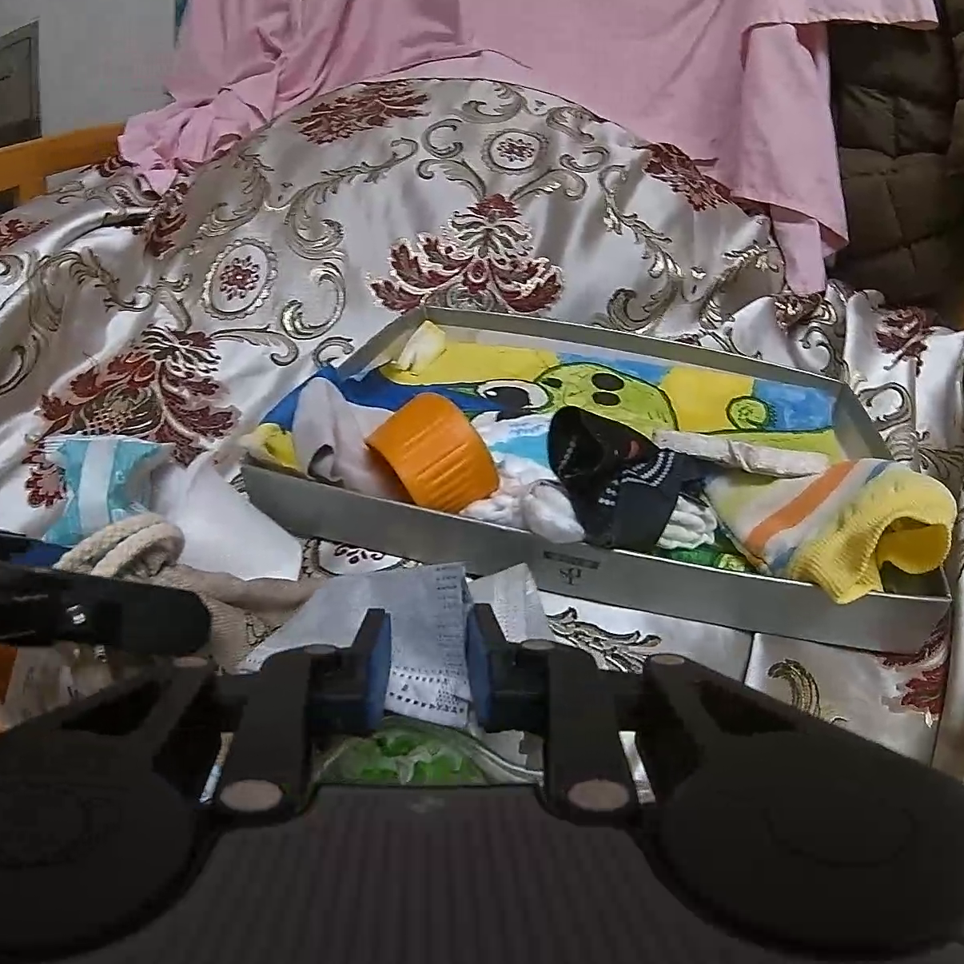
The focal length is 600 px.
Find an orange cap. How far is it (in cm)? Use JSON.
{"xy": [432, 463], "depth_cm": 25.8}
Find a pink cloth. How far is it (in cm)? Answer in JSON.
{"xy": [579, 29], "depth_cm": 69.5}
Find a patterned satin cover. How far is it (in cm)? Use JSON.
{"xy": [340, 245], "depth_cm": 49.2}
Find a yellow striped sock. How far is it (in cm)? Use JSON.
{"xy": [851, 521], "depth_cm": 20.3}
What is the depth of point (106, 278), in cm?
43.4
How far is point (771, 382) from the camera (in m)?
0.398
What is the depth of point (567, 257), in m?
0.476
